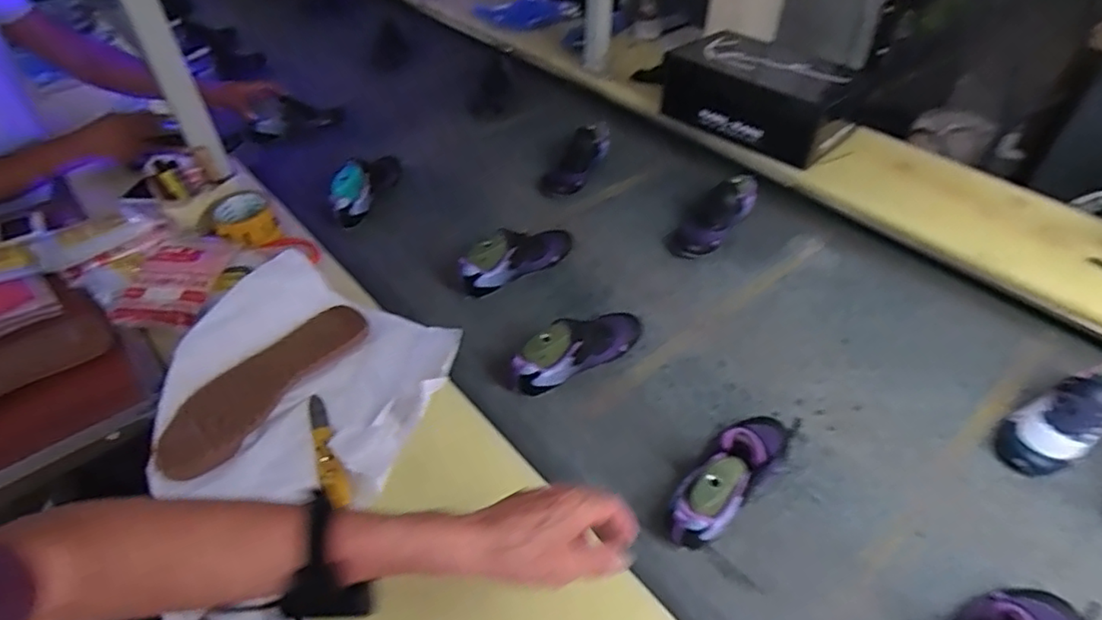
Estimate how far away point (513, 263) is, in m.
0.942
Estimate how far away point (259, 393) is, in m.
0.728
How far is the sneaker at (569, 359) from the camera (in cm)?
83.6
